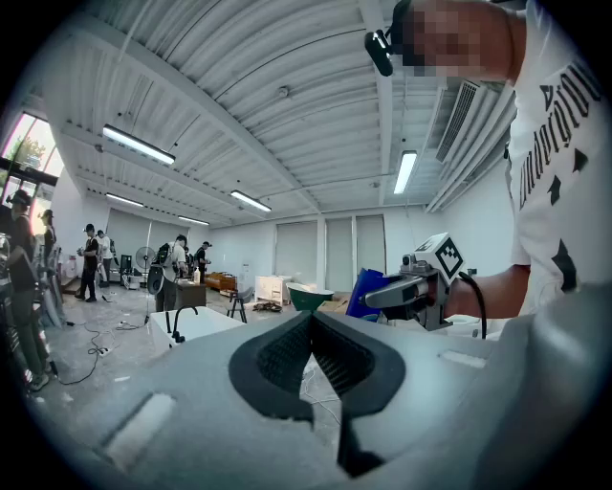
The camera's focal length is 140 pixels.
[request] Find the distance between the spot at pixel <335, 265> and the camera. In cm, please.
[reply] 413.9 centimetres
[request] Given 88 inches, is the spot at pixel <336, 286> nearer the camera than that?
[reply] No
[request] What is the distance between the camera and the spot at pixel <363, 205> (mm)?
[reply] 3689 millimetres
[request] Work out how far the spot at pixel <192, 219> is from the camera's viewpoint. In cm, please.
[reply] 427.2 centimetres
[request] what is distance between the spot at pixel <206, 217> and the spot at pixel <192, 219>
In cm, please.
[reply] 50.9 centimetres
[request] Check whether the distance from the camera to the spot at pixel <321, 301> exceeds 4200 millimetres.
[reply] No
